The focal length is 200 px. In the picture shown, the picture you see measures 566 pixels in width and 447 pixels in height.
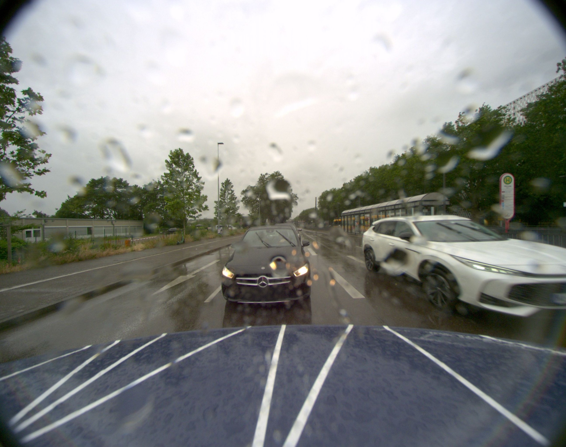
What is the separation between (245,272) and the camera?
11.9ft

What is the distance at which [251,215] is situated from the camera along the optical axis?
50.0 meters

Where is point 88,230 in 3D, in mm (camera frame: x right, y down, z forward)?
(-39230, 905, 39814)

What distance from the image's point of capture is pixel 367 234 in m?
6.55

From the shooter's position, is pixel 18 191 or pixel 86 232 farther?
pixel 86 232

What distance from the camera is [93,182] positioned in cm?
5614

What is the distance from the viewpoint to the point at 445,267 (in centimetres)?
339

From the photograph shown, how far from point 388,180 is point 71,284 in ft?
160

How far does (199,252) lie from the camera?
12313mm

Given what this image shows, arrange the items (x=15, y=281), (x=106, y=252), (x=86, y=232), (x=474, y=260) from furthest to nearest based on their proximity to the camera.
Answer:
1. (x=86, y=232)
2. (x=106, y=252)
3. (x=15, y=281)
4. (x=474, y=260)

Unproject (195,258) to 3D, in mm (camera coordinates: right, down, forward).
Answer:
(-4602, 1708, 10268)

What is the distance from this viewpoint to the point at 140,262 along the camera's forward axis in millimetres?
8827

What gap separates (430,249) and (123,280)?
8269 millimetres

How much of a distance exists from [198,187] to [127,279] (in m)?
14.9

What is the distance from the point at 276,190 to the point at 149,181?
38.2 m

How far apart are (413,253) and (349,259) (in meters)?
4.96

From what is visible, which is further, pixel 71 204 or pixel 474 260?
pixel 71 204

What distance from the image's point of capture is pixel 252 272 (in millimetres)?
3547

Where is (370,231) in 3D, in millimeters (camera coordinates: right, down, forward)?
(2753, 170, 6326)

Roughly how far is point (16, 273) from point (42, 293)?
334cm

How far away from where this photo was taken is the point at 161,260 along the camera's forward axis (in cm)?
944

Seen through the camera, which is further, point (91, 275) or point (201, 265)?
point (201, 265)

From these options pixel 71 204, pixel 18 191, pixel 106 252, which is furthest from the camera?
pixel 71 204
